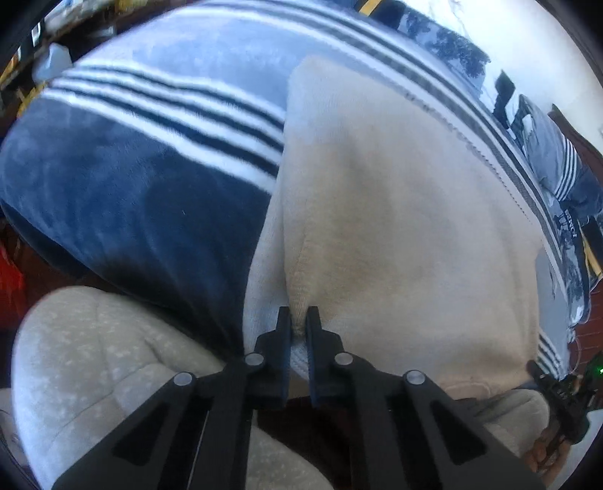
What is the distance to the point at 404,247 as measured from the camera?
15.4 centimetres

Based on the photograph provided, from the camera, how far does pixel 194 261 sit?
12.3 cm

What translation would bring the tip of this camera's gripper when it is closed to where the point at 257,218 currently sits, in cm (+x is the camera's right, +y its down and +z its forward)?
(-2.5, -5.6, 1.0)

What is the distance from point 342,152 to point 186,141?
115 millimetres

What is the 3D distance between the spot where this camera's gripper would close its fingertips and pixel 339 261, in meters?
0.039

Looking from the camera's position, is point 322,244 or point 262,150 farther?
point 262,150

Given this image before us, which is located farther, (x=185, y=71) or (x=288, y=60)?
(x=288, y=60)

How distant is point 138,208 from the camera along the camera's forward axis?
118 mm

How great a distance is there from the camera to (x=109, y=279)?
110 millimetres

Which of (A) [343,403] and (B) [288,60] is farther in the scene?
(B) [288,60]

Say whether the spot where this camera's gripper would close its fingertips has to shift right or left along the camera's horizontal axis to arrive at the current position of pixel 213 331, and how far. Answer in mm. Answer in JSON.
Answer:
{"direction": "left", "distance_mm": 50}

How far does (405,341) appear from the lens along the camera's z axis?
0.447 ft

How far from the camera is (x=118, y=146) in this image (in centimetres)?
12.3

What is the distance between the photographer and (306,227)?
0.434 ft

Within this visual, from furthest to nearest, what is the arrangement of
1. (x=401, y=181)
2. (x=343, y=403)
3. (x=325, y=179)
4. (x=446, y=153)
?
1. (x=446, y=153)
2. (x=401, y=181)
3. (x=325, y=179)
4. (x=343, y=403)

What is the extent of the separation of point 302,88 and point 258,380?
21.0cm

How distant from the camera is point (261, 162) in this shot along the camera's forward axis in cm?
15.3

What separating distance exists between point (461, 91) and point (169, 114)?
0.746m

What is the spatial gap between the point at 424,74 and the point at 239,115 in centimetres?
48.9

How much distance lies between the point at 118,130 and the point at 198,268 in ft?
0.464

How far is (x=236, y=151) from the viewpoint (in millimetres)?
150

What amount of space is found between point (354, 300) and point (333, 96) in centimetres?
16.9

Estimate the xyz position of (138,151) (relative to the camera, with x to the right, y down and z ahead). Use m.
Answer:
(-0.117, -0.073, 0.127)

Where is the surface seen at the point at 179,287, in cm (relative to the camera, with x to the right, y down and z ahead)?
(-6.8, 2.0, 11.8)

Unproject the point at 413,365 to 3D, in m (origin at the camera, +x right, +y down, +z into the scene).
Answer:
(0.082, 0.080, 0.136)

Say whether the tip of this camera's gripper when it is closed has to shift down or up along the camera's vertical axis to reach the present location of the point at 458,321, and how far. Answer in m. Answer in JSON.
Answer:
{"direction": "down", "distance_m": 0.022}

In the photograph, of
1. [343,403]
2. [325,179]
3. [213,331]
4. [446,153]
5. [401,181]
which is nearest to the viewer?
[343,403]
